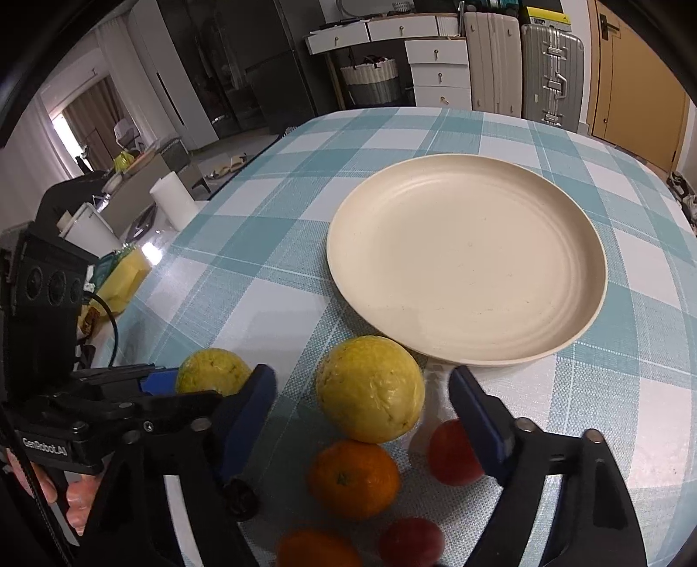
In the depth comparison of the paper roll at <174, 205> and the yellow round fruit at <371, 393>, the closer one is the yellow round fruit.
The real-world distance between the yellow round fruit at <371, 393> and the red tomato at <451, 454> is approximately 5 cm.
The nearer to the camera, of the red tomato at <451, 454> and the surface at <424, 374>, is the red tomato at <451, 454>.
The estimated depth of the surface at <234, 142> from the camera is 254 cm.
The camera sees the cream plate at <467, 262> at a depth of 17 cm.
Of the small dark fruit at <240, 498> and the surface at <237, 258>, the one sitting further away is the surface at <237, 258>.
